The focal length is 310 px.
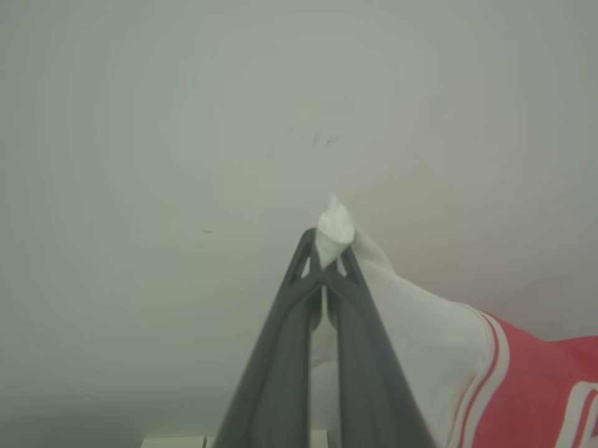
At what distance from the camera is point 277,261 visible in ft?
1.062

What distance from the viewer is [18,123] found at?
0.904 feet

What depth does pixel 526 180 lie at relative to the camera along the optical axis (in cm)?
26.8

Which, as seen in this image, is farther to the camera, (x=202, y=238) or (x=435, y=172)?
(x=202, y=238)

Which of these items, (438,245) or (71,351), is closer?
(438,245)

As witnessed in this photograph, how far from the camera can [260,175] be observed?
283mm

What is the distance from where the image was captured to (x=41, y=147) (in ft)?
0.932

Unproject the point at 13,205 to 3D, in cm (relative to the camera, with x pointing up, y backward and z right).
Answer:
(1.8, -31.3, -27.3)

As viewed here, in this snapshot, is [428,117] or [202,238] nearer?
[428,117]

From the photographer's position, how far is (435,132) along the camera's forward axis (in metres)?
0.254

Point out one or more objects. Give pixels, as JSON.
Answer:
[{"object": "garment", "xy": [594, 379]}]

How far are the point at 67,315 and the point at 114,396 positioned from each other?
15.0 cm

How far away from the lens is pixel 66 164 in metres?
0.290

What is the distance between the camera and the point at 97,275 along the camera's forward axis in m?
0.345

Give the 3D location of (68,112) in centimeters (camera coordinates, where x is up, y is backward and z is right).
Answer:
(9.3, -26.9, -19.3)

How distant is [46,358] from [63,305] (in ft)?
0.354

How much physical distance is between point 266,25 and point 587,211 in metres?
0.357

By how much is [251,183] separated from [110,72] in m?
0.139
